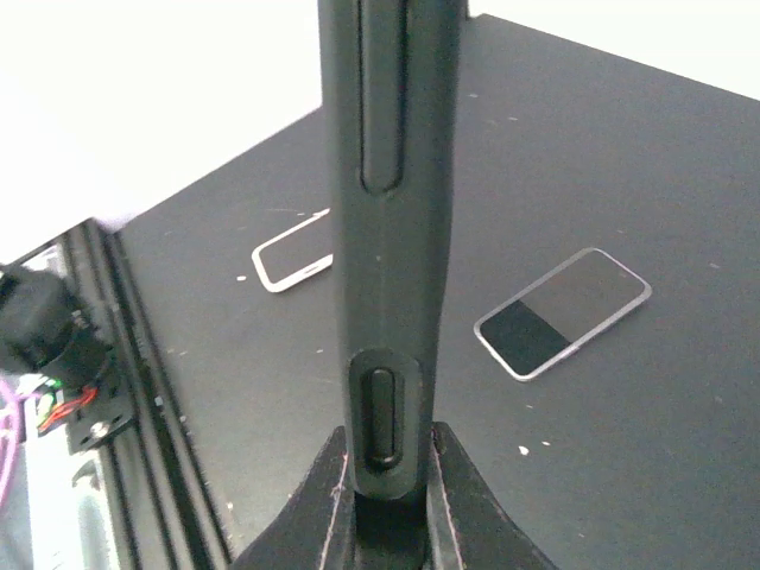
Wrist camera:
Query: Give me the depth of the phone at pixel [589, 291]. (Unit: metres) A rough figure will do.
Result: 0.42
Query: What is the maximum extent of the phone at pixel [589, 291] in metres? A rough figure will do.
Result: 0.15
